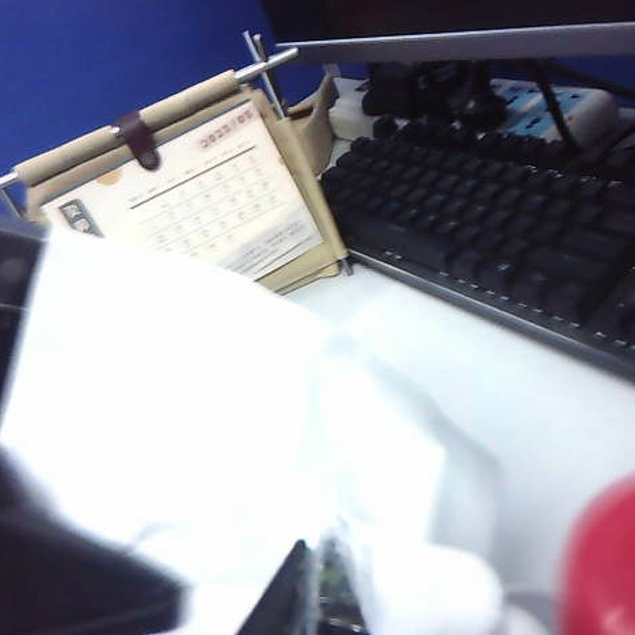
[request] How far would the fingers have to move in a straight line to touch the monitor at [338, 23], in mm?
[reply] Close to 381 mm.
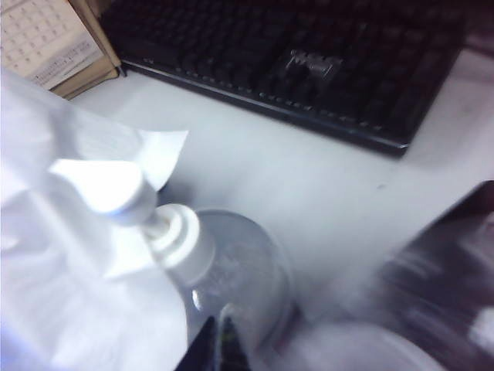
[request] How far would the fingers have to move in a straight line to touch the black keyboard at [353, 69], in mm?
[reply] Close to 254 mm.
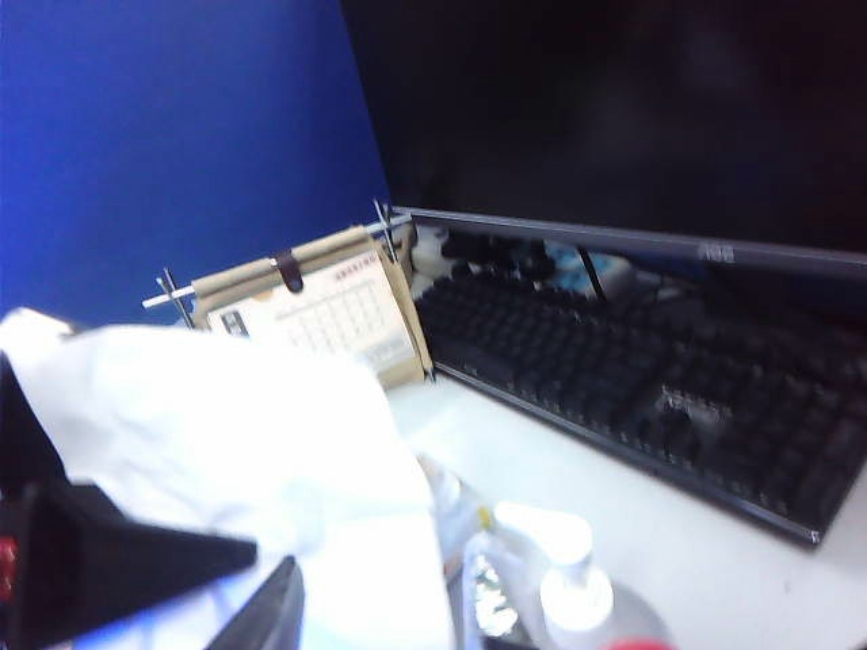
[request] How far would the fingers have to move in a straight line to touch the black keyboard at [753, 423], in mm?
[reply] Close to 392 mm.
